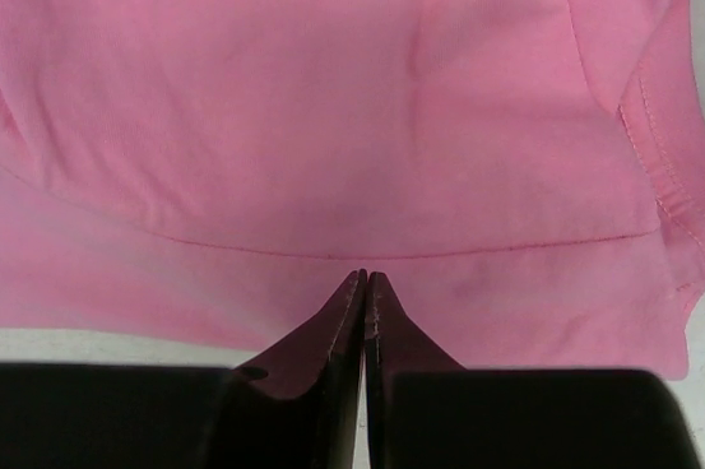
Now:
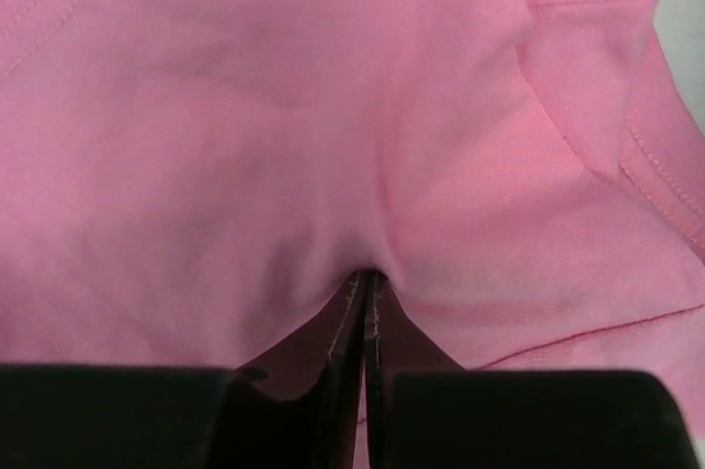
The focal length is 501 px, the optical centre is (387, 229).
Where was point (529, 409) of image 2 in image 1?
on the gripper
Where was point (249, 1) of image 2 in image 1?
out of view
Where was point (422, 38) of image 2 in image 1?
out of view
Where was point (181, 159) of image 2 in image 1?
out of view
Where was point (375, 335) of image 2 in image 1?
on the gripper
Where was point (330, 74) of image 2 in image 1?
out of view
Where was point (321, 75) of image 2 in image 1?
out of view
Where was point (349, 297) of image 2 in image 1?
on the gripper
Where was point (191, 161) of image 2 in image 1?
out of view
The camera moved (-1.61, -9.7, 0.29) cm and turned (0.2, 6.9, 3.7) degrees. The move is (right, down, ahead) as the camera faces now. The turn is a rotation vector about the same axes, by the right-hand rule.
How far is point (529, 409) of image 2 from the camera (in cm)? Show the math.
Match in image 1: it moves with the camera, so can't triangulate
Depth ≈ 3.3 cm
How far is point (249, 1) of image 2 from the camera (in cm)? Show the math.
Match in image 1: out of view, so can't triangulate
Depth ≈ 12.6 cm
